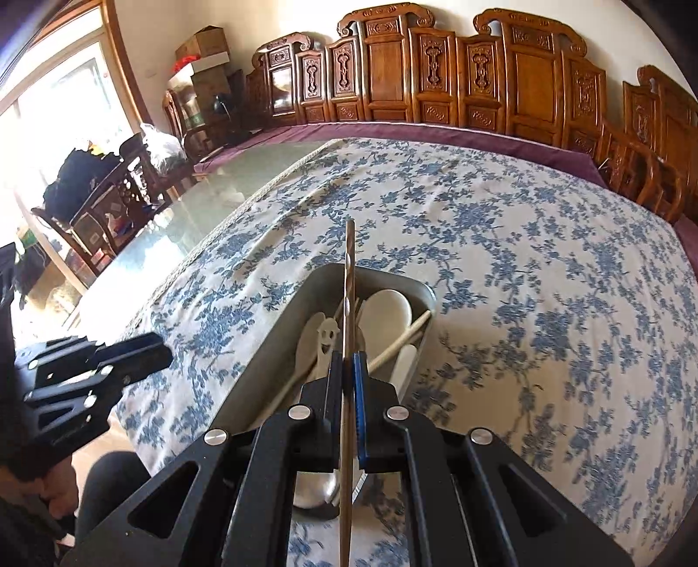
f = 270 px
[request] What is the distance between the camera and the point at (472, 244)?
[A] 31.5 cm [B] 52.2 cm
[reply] [A] 31.5 cm
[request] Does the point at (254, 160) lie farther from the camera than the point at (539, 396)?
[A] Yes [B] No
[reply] [A] Yes
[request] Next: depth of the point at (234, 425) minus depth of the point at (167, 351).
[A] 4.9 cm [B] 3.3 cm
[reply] [A] 4.9 cm
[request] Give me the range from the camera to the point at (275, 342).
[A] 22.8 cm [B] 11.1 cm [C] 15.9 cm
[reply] [A] 22.8 cm
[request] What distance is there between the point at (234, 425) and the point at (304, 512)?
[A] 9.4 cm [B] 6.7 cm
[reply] [A] 9.4 cm
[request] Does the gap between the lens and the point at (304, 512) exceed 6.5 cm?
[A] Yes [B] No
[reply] [A] Yes
